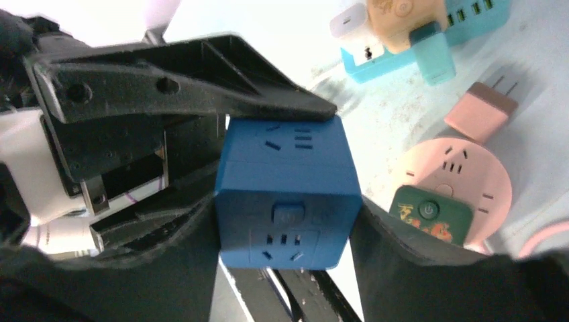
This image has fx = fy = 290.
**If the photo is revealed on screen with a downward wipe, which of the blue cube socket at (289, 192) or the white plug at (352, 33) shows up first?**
the white plug

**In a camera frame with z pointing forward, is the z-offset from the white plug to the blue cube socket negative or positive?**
negative

